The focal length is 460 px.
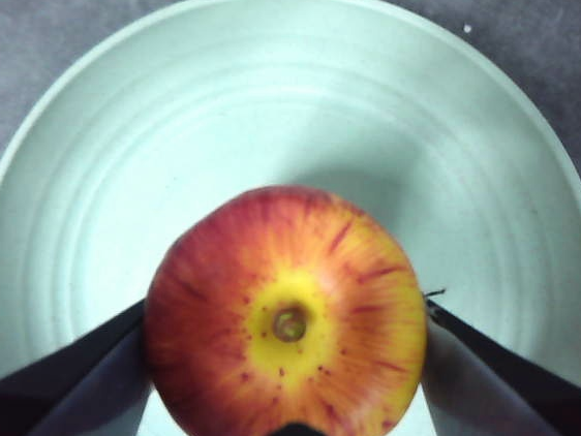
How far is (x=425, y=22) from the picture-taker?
0.142m

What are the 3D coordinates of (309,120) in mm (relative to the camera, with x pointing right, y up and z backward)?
(7, 35, -168)

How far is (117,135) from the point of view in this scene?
16.4 centimetres

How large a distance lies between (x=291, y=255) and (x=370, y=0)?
0.090 m

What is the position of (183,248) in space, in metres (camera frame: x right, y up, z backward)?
(-0.024, -0.007, -0.105)

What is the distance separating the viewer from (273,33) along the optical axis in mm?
155

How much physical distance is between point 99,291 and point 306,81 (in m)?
0.107

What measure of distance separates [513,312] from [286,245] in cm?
9.7

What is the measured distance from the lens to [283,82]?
0.165m

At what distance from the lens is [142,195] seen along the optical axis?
171 mm

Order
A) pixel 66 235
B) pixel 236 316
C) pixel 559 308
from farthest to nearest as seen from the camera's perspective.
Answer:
pixel 66 235
pixel 559 308
pixel 236 316

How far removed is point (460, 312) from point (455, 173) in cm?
4.8

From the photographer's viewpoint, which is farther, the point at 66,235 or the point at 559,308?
the point at 66,235

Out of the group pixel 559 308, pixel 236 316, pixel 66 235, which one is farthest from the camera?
pixel 66 235

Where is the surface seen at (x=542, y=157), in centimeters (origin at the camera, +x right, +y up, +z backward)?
(7.6, 1.8, -14.1)

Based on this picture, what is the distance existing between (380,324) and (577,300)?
80 millimetres

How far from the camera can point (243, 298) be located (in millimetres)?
97

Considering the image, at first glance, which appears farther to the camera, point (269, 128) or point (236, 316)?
point (269, 128)

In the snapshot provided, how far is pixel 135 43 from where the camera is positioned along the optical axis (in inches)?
5.98

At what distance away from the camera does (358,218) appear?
0.105 metres

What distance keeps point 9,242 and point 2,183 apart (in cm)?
2.0

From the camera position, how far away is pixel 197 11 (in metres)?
0.149

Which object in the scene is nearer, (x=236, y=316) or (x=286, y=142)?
(x=236, y=316)
